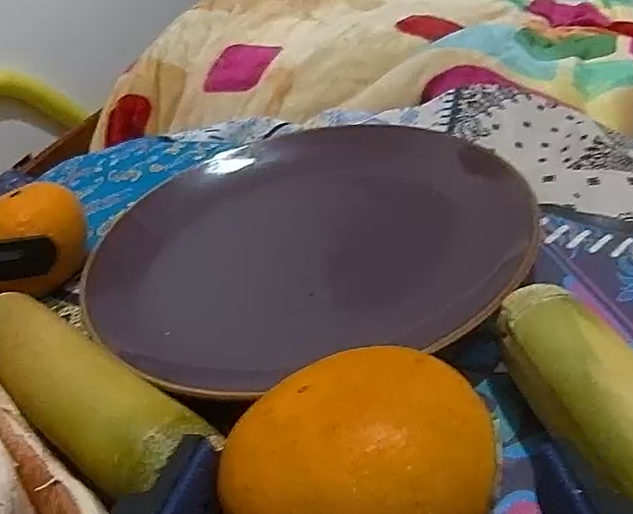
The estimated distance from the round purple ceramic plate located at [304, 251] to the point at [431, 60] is 29.7 cm.
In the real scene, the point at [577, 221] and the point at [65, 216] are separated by 24.6 cm, point to point.
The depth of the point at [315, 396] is 10.2 cm.
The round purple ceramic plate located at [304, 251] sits 23.2 cm from the camera.
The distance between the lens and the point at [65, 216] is 25.0 cm.
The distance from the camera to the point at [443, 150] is 26.4 cm.
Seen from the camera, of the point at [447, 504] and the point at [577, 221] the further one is the point at [577, 221].
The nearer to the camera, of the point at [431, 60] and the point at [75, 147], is the point at [431, 60].
